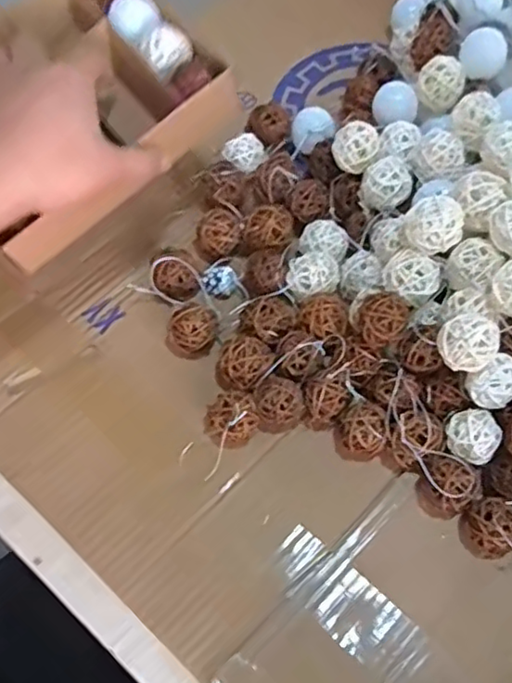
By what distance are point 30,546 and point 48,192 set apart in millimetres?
239

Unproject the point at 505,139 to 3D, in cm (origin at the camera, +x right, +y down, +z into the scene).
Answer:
(18.0, -14.4, 45.6)

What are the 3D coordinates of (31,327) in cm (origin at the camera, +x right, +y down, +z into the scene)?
(-17.8, -0.9, 51.9)

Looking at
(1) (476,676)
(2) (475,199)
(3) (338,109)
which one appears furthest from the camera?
(3) (338,109)

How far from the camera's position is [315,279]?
0.490 meters

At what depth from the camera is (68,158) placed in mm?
412

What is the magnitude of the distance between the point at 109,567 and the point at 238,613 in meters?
0.097

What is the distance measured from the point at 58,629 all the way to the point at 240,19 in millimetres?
663

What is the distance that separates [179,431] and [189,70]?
26.4 centimetres

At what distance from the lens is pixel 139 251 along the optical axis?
1.815 feet

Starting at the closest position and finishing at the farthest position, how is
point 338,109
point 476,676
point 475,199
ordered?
point 476,676
point 475,199
point 338,109

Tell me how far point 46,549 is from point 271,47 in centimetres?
60.6

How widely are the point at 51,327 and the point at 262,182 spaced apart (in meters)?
0.209

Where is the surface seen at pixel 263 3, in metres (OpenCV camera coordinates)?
(0.012, -0.371, 0.747)

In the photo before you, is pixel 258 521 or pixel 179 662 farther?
pixel 258 521

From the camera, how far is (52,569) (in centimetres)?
43.2

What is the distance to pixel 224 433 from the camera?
1.442 feet

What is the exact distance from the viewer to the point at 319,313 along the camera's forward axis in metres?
0.478

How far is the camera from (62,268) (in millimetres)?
541

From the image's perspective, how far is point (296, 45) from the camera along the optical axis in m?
0.760

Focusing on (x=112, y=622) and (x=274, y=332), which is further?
(x=274, y=332)

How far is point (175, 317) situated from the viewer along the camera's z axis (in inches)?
19.12

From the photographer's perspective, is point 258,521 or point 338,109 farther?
point 338,109
